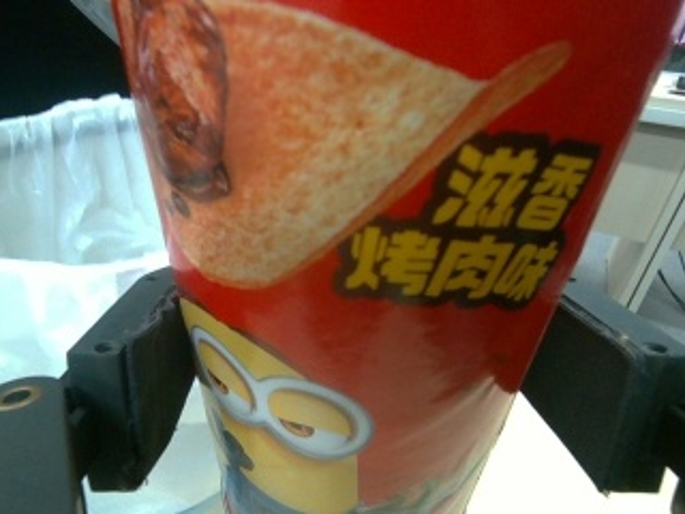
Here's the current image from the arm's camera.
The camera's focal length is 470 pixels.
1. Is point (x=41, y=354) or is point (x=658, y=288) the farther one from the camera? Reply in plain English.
That's point (x=658, y=288).
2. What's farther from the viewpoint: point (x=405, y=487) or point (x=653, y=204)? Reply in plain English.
Point (x=653, y=204) is further away.
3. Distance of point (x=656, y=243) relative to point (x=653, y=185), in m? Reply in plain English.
Estimated: 0.2 m.
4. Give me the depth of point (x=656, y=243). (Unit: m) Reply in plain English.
Roughly 1.4 m.
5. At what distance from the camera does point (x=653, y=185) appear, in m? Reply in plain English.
1.4 m from the camera.
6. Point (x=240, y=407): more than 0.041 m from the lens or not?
yes
